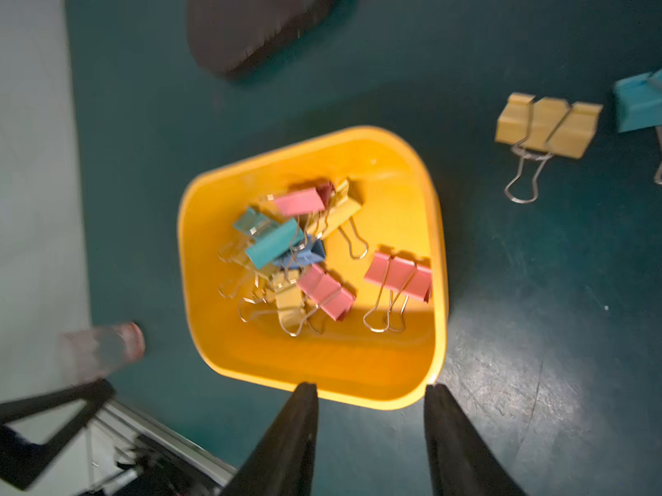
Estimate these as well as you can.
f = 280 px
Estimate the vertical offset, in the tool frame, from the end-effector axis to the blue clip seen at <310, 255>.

It's 0.038 metres down.

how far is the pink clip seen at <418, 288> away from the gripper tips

It's 0.132 metres.

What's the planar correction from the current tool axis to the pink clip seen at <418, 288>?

You'd move 0.043 metres right and 0.039 metres down.

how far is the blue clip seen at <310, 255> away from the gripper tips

It's 0.178 metres.

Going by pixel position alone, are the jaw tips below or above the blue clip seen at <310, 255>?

The jaw tips appear below the blue clip seen at <310, 255> in the picture.

